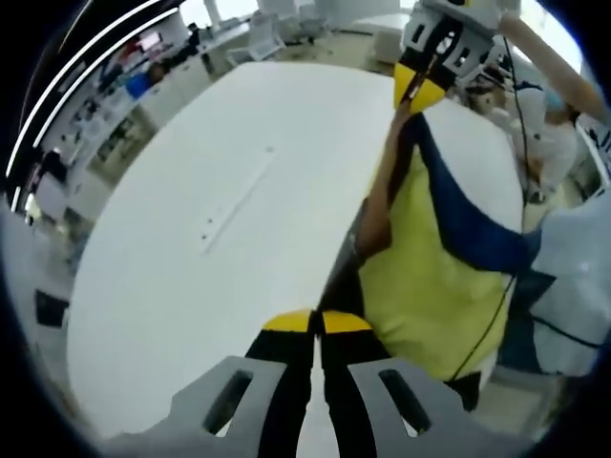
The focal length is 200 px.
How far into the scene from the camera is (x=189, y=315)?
0.936 ft

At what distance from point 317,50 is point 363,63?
100.3 centimetres

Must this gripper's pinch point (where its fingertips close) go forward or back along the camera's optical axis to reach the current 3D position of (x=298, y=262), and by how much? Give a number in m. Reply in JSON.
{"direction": "forward", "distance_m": 0.186}

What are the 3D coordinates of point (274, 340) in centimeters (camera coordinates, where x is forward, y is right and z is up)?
(7.1, -1.6, -4.7)

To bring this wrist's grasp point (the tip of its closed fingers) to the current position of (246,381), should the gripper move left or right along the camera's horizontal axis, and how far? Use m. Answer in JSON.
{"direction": "left", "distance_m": 0.020}

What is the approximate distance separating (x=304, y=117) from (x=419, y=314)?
484 millimetres

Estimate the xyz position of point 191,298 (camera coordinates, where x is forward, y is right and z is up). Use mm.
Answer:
(299, -223, -135)

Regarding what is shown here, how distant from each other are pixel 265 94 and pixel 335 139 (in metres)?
0.33

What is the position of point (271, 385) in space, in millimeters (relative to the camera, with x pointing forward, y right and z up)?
(46, -13, -49)

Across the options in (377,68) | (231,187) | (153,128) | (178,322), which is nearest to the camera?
(178,322)

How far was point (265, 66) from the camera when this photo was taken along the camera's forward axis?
2.165 ft

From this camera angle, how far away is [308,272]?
11.91 inches

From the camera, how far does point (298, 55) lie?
2390mm

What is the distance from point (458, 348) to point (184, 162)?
72.2 centimetres

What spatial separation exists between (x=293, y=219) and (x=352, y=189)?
118mm

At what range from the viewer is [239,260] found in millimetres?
321

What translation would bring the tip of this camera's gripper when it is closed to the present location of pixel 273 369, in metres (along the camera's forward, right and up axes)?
(-0.071, -0.011, 0.002)

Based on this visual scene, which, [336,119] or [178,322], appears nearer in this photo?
[178,322]

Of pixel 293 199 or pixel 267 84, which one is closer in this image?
pixel 293 199

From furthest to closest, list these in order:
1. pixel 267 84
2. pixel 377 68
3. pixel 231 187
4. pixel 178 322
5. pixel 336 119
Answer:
pixel 377 68 > pixel 267 84 > pixel 336 119 > pixel 231 187 > pixel 178 322

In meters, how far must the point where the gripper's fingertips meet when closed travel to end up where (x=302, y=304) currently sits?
0.17

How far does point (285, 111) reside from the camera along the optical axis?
1.564 ft

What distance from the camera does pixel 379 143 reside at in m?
0.40

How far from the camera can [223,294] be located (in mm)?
299

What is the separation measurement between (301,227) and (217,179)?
227 mm

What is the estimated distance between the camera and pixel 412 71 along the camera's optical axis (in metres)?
0.13

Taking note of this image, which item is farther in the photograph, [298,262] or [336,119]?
[336,119]
